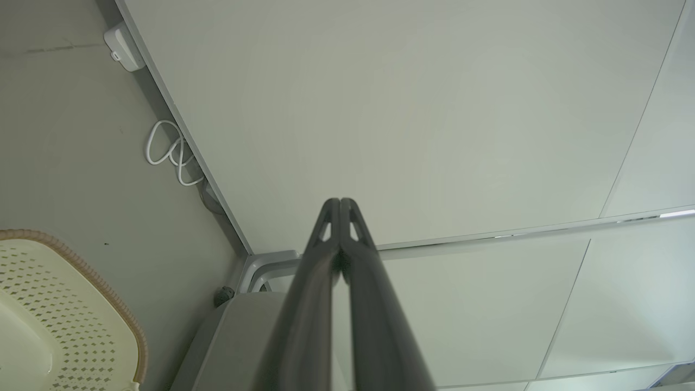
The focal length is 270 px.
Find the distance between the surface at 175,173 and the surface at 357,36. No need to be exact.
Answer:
599 mm
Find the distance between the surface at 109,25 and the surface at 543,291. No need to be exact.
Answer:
1558 mm
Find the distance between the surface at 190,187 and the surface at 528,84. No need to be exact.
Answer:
942 mm
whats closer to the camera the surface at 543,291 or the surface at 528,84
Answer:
the surface at 528,84
